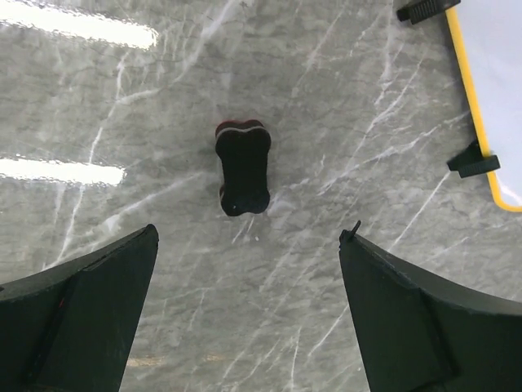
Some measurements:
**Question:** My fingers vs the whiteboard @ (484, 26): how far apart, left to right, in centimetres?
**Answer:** Looks like 16.6 centimetres right.

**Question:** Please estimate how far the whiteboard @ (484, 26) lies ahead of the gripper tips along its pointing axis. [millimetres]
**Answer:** Roughly 161 millimetres.

